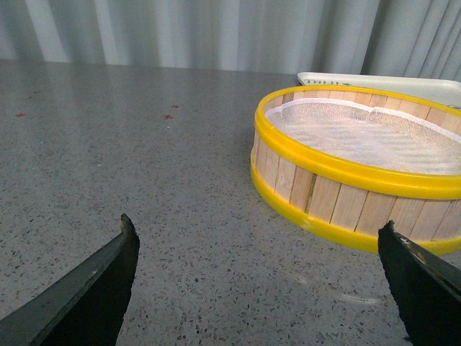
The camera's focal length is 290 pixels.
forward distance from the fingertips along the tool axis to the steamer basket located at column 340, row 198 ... 9 centimeters
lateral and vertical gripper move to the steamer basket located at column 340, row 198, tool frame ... 7 centimeters right; 4 centimeters down
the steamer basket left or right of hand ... right
